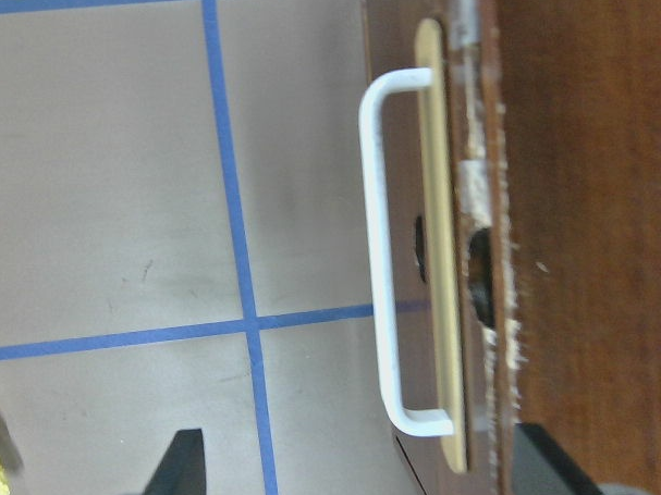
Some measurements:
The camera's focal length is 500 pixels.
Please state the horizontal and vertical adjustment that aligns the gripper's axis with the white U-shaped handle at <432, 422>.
Shift 4.1 centimeters right and 2.7 centimeters down.

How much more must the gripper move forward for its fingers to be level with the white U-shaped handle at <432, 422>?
7.1 centimeters along the approach axis.

